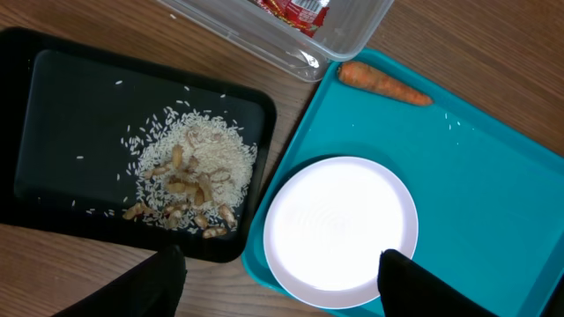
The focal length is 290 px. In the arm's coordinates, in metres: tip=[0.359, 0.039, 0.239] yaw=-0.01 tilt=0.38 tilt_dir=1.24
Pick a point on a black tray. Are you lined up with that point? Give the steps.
Black tray: at (63, 96)
Where the gripper would land: (255, 169)
Gap right in the picture ≈ -0.204 m
Gap up in the picture ≈ 0.079 m
Picture right, in the arm's axes = (cos(yaw), sin(yaw)) = (cos(-0.01), sin(-0.01)) = (1.000, -0.010)
Picture up, in the arm's axes = (-sin(yaw), cos(yaw)) = (0.010, 1.000)
Move = gap right · picture right + gap up · picture up = -0.204 · (1.000, -0.010) + 0.079 · (0.010, 1.000) = (-0.203, 0.081) m
Target = tip + move = (0.359, 0.039) + (-0.203, 0.081) = (0.156, 0.120) m
Distance to move = √((-0.203)² + 0.081²) = 0.219 m
Lined up (within 0.02 m)? 0.219 ≥ 0.02, so no
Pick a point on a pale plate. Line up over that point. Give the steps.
Pale plate: at (341, 217)
Where the gripper would land: (255, 169)
Gap right in the picture ≈ 0.104 m
Gap up in the picture ≈ -0.058 m
Picture right, in the arm's axes = (cos(yaw), sin(yaw)) = (cos(-0.01), sin(-0.01)) = (1.000, -0.010)
Picture up, in the arm's axes = (-sin(yaw), cos(yaw)) = (0.010, 1.000)
Move = gap right · picture right + gap up · picture up = 0.104 · (1.000, -0.010) + (-0.058) · (0.010, 1.000) = (0.103, -0.059) m
Target = tip + move = (0.359, 0.039) + (0.103, -0.059) = (0.462, -0.020) m
Distance to move = √(0.103² + (-0.059)²) = 0.119 m
Already lined up (within 0.02 m)? 0.119 ≥ 0.02, so no
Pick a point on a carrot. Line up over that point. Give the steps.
Carrot: at (361, 76)
Where the gripper would land: (255, 169)
Gap right in the picture ≈ 0.113 m
Gap up in the picture ≈ 0.105 m
Picture right, in the arm's axes = (cos(yaw), sin(yaw)) = (cos(-0.01), sin(-0.01)) = (1.000, -0.010)
Picture up, in the arm's axes = (-sin(yaw), cos(yaw)) = (0.010, 1.000)
Move = gap right · picture right + gap up · picture up = 0.113 · (1.000, -0.010) + 0.105 · (0.010, 1.000) = (0.114, 0.104) m
Target = tip + move = (0.359, 0.039) + (0.114, 0.104) = (0.473, 0.143) m
Distance to move = √(0.114² + 0.104²) = 0.154 m
Already lined up (within 0.02 m)? 0.154 ≥ 0.02, so no
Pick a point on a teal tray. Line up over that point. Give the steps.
Teal tray: at (482, 177)
Where the gripper would land: (255, 169)
Gap right in the picture ≈ 0.293 m
Gap up in the picture ≈ -0.011 m
Picture right, in the arm's axes = (cos(yaw), sin(yaw)) = (cos(-0.01), sin(-0.01)) = (1.000, -0.010)
Picture up, in the arm's axes = (-sin(yaw), cos(yaw)) = (0.010, 1.000)
Move = gap right · picture right + gap up · picture up = 0.293 · (1.000, -0.010) + (-0.011) · (0.010, 1.000) = (0.293, -0.014) m
Target = tip + move = (0.359, 0.039) + (0.293, -0.014) = (0.652, 0.025) m
Distance to move = √(0.293² + (-0.014)²) = 0.293 m
Already lined up (within 0.02 m)? 0.293 ≥ 0.02, so no
